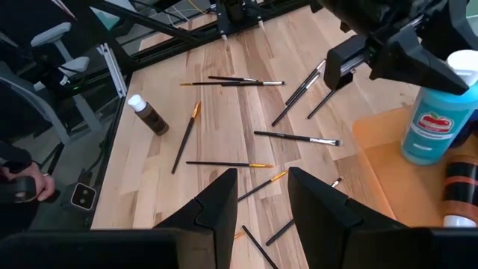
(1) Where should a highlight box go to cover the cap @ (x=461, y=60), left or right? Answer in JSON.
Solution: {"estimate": "right"}
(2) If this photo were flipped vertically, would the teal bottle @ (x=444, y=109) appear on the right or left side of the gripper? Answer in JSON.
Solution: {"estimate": "right"}
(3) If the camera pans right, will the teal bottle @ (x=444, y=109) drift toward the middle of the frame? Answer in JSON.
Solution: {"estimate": "yes"}
